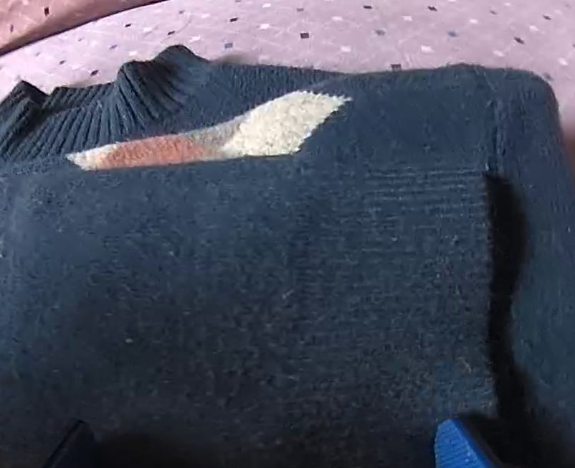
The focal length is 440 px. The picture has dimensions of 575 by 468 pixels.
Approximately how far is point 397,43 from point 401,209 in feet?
0.62

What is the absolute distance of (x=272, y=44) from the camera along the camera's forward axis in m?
0.28

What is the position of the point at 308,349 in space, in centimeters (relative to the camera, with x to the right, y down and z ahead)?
(0.6, 2.9, 11.0)

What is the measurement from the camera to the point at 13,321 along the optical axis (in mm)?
130

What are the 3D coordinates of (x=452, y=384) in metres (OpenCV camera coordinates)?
(0.043, 0.038, 0.104)

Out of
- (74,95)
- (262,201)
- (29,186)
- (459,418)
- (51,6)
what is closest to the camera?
(459,418)

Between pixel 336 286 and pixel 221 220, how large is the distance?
0.151 ft

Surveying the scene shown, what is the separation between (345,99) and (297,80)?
6.0 cm

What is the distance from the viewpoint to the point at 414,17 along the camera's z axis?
0.30 m

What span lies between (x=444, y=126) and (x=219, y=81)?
12.9 centimetres

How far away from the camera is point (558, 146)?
0.477ft

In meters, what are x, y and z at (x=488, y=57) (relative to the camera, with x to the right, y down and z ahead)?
(0.133, -0.120, 0.255)

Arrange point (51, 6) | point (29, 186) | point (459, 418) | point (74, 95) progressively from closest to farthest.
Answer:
point (459, 418)
point (29, 186)
point (74, 95)
point (51, 6)

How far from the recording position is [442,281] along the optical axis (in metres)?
0.12

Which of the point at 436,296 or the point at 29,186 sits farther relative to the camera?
the point at 29,186

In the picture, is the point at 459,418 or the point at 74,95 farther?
the point at 74,95

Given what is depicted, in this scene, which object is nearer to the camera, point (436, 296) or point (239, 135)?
point (436, 296)

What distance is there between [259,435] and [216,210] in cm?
7.5

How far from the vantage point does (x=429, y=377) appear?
0.345 ft

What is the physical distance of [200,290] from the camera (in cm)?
12.5

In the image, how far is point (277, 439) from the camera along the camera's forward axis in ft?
0.33

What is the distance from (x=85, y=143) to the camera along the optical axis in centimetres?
21.6

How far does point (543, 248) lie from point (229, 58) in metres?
0.23
